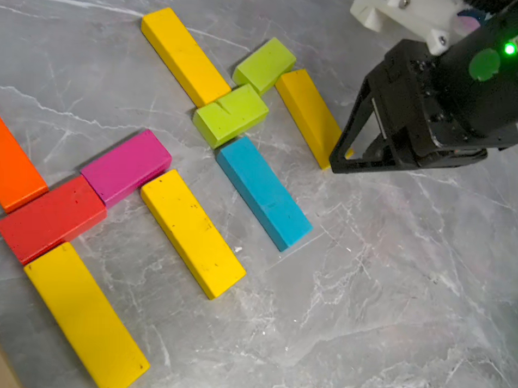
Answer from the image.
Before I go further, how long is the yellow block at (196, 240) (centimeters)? About 9.0 cm.
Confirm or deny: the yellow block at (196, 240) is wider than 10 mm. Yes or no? yes
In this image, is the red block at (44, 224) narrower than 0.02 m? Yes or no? no
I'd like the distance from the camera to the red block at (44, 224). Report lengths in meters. Approximately 0.231 m.
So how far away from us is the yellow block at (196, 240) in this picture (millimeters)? 258 mm from the camera.
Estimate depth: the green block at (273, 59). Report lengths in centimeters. I'd estimate 33.7 cm.
